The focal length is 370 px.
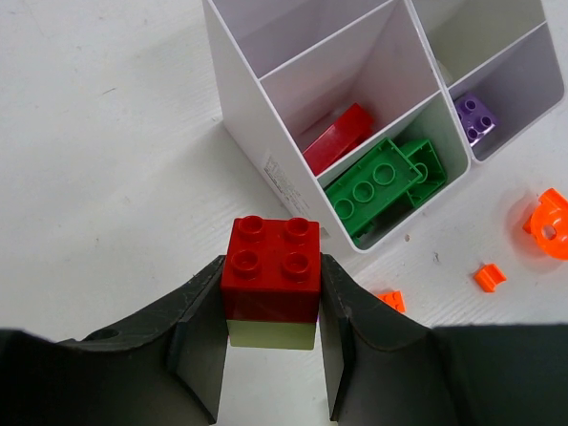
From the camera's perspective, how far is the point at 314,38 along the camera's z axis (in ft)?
0.897

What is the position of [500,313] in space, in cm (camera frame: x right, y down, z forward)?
(16.6, 7.7, 28.0)

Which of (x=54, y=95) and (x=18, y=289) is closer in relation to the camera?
(x=18, y=289)

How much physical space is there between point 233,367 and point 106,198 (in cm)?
14.7

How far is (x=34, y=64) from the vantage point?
11.13 inches

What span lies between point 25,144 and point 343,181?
227 mm

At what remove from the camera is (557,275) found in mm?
293

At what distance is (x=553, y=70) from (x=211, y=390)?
28.4 cm

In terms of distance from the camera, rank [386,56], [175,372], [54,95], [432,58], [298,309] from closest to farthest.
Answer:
[175,372] → [298,309] → [432,58] → [386,56] → [54,95]

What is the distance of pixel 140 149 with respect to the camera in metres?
0.277

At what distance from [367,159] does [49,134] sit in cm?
22.6

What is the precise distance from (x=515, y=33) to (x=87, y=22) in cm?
31.7

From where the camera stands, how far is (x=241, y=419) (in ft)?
0.790

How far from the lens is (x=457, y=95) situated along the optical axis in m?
0.258

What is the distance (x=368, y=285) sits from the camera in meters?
0.273

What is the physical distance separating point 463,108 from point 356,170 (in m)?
0.104

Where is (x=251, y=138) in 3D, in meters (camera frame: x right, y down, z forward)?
(-0.021, -0.048, 0.240)

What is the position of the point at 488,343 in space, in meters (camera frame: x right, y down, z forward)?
(0.018, 0.011, 0.032)

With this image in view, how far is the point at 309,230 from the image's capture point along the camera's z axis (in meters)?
0.131

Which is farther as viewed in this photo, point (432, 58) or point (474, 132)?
point (474, 132)

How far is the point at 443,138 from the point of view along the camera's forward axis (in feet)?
0.752

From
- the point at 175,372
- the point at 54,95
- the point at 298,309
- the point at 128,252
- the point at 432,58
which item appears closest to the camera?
the point at 175,372

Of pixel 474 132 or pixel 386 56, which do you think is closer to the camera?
pixel 386 56
